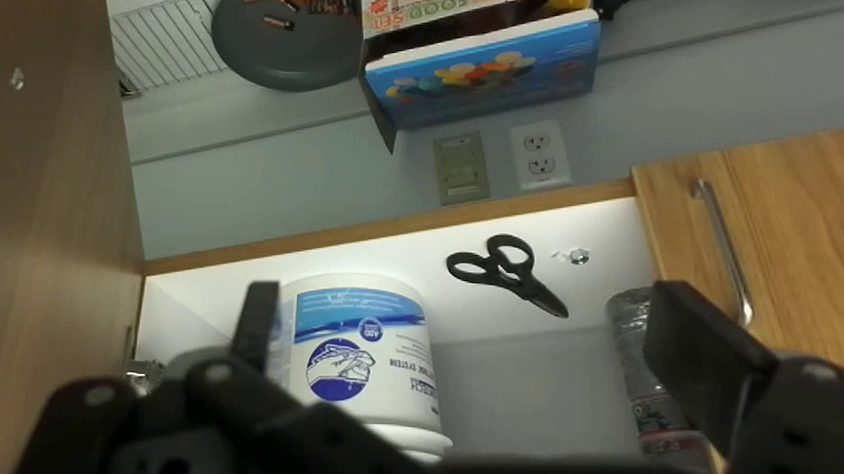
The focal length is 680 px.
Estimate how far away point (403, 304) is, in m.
0.64
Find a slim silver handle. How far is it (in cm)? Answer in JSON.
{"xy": [705, 192], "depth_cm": 50.8}
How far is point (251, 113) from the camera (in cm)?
122.7
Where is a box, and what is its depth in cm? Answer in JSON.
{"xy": [469, 55], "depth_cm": 84.2}
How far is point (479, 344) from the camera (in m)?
0.79
